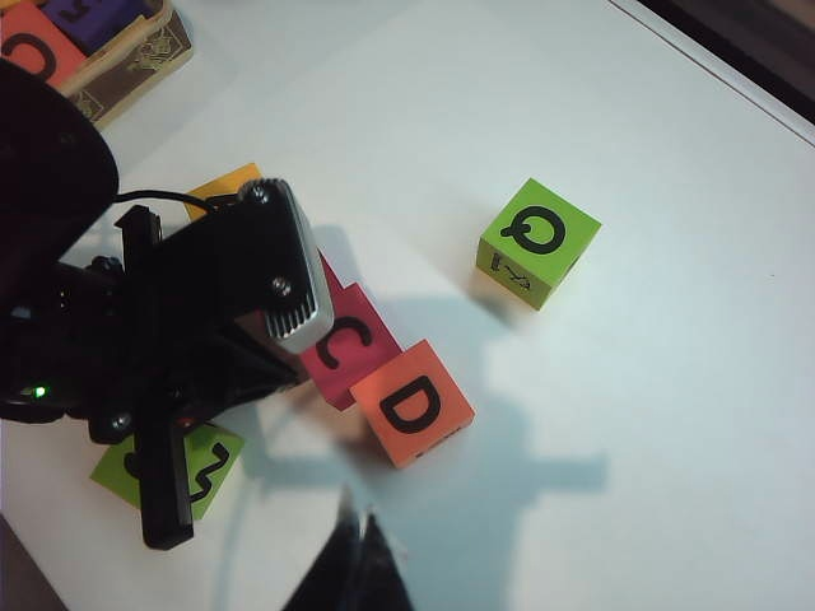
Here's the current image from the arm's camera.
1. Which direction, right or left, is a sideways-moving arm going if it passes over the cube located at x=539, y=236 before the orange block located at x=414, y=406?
Left
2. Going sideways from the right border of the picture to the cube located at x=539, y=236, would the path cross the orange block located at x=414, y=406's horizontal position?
No
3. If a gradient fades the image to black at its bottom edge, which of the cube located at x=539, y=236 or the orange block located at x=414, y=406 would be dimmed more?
The orange block
